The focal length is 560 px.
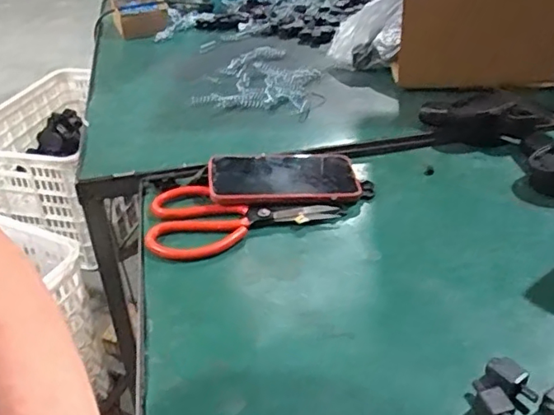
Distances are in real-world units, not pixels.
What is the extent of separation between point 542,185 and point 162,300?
412 mm

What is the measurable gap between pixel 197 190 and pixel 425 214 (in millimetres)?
246

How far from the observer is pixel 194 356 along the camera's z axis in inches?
17.30

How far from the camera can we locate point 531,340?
444mm

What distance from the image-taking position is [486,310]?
0.471 m

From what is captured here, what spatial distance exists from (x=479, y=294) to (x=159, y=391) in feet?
0.913

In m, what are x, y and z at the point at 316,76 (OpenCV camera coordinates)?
(0.064, -0.214, 0.900)

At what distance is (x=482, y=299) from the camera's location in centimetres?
48.2

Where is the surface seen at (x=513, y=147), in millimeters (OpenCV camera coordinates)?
(284, -72, 664)

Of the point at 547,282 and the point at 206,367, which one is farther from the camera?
the point at 547,282

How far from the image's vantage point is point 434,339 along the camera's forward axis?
1.471 ft

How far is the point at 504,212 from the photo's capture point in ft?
1.901

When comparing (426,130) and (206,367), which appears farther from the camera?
(426,130)

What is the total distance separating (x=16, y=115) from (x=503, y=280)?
1.618m

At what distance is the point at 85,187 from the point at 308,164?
0.848 feet

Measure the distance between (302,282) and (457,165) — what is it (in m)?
0.265

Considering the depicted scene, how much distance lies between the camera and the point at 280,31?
1084mm

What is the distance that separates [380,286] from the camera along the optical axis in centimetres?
50.0

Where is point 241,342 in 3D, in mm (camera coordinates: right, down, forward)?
(-28, 106, 442)

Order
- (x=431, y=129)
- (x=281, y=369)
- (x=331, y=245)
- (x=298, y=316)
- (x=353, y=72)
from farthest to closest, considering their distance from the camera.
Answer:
1. (x=353, y=72)
2. (x=431, y=129)
3. (x=331, y=245)
4. (x=298, y=316)
5. (x=281, y=369)

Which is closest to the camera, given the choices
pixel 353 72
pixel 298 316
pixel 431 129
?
pixel 298 316

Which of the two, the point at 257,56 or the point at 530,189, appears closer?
the point at 530,189

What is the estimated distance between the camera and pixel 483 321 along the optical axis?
0.462 m
